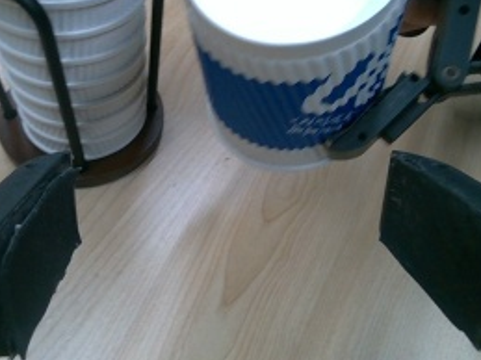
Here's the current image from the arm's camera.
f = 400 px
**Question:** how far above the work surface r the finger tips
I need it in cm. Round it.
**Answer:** 12cm

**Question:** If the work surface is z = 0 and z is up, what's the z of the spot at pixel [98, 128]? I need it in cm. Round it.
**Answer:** 4cm

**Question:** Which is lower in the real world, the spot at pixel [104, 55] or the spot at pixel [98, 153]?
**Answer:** the spot at pixel [98, 153]

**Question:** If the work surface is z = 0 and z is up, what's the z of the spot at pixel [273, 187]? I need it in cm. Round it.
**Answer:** 0cm

